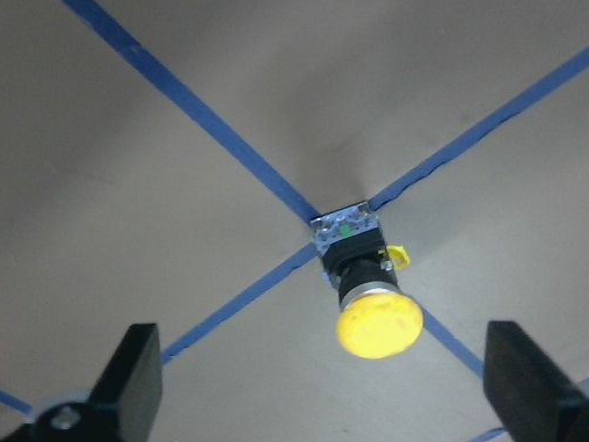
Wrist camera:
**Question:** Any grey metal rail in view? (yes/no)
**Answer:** no

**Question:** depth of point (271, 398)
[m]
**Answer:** 0.38

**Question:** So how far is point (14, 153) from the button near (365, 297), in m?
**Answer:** 0.18

